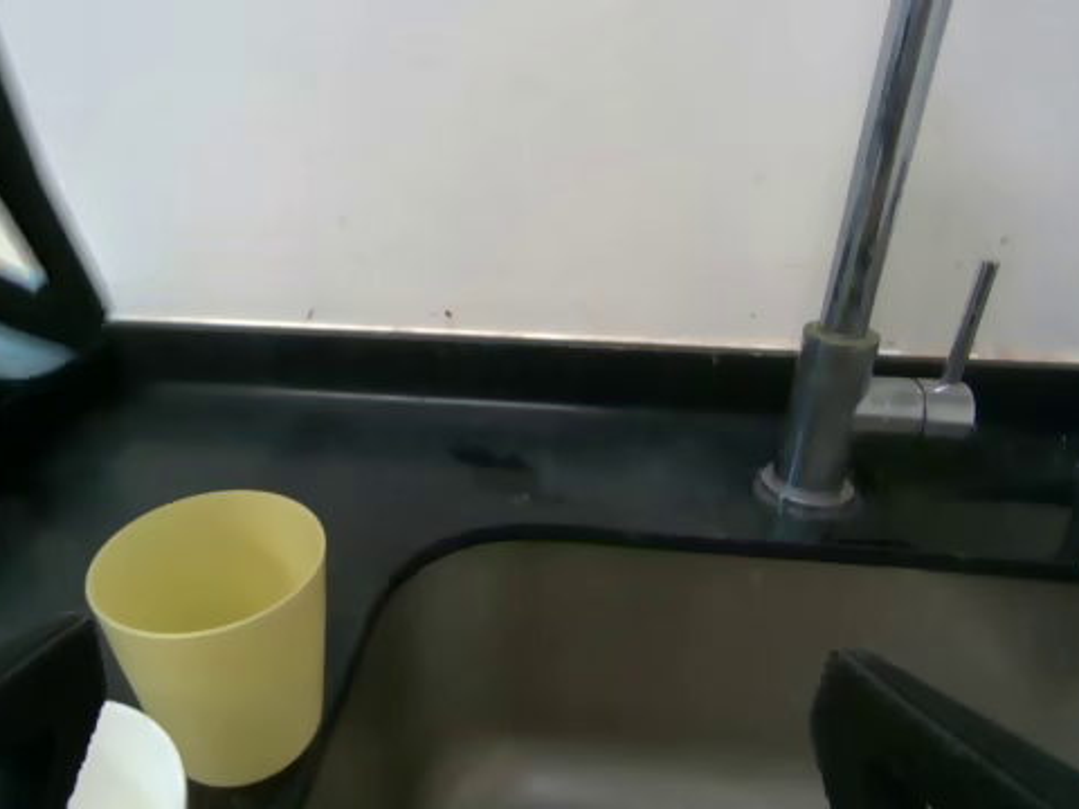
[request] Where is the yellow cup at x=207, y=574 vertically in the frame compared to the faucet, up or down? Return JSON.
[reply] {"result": "down"}
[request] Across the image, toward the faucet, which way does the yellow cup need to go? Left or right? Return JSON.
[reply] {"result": "right"}
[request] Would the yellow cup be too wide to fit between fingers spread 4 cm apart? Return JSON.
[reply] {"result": true}
